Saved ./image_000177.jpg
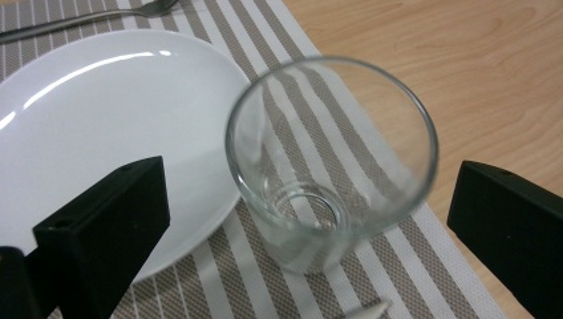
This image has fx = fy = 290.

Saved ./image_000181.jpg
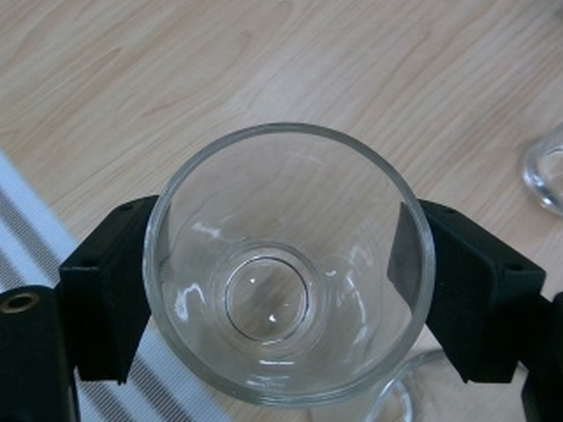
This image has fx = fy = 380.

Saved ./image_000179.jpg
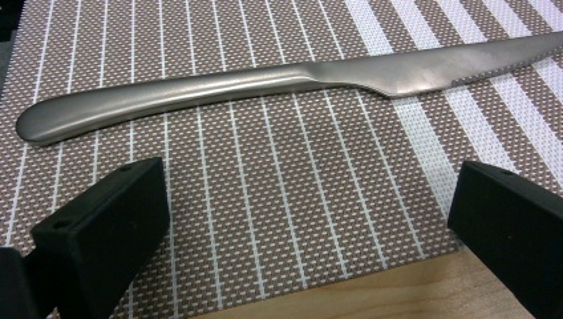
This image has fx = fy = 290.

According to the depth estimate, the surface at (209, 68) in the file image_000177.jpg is 22.8 cm from the camera.
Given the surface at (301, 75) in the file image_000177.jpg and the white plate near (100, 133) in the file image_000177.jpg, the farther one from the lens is the white plate near (100, 133) in the file image_000177.jpg.
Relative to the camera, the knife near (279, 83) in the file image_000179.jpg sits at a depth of 11.4 cm.
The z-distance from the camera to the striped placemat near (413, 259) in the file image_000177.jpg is 17.5 cm.
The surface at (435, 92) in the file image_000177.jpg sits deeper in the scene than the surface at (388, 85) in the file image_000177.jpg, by 13.6 cm.
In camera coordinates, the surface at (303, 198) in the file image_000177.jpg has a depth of 19.2 cm.
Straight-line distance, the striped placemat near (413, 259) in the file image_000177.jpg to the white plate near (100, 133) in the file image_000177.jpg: 23.0 cm.
